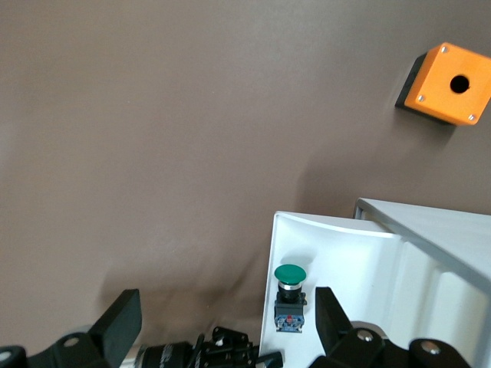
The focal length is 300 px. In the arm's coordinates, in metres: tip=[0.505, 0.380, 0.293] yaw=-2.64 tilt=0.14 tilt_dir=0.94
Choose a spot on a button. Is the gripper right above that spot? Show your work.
Button: at (291, 295)
Where the gripper would land: (262, 191)
Error right in the image ~ 0.041 m
Error up in the image ~ -0.108 m
Image right, in the arm's axes = (cos(yaw), sin(yaw)) = (cos(-2.64), sin(-2.64)) = (-0.877, -0.481)
Image up, in the arm's axes = (-sin(yaw), cos(yaw)) = (0.481, -0.877)
Move = error right * image right + error up * image up = 0.041 * (-0.877, -0.481) + (-0.108) * (0.481, -0.877) = (-0.088, 0.075) m
New position = tip + move = (0.505, 0.380) + (-0.088, 0.075) = (0.417, 0.455) m
Length of the move = sqrt((-0.088)**2 + 0.075**2) = 0.116 m
Lined up (within 0.02 m)? 0.116 >= 0.02, so no
